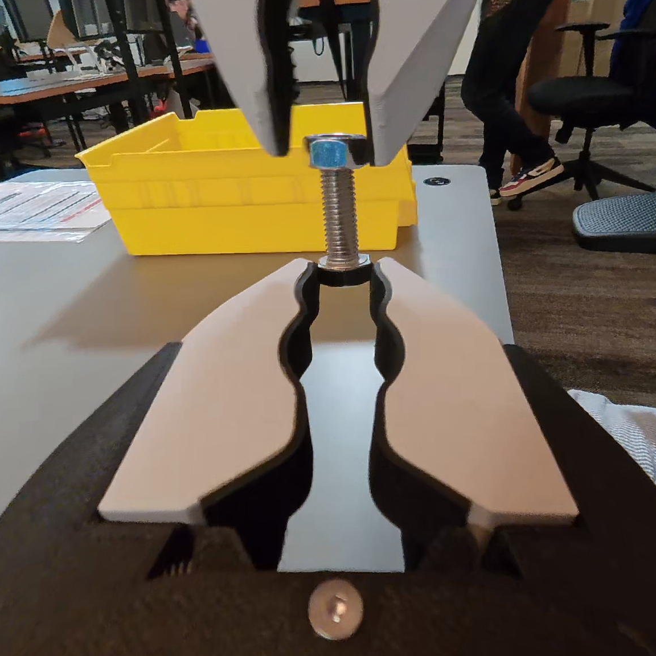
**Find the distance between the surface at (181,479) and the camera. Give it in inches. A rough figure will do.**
approx. 3 inches

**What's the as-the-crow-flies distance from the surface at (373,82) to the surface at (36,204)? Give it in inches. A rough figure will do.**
approx. 27 inches

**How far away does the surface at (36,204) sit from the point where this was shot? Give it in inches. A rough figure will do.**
approx. 25 inches

